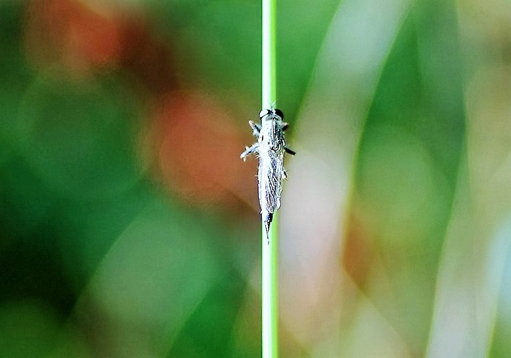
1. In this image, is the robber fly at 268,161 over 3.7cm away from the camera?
yep
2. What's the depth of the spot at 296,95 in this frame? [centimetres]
8.9cm
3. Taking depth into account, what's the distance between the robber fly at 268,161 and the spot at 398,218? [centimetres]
1.8cm
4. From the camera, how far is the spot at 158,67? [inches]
3.4in
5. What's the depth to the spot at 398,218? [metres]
0.090m
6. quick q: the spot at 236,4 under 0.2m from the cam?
yep
